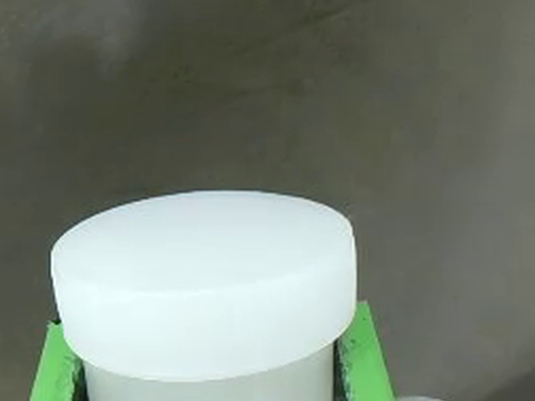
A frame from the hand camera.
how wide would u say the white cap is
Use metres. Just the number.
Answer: 0.047
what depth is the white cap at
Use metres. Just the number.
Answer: 0.109
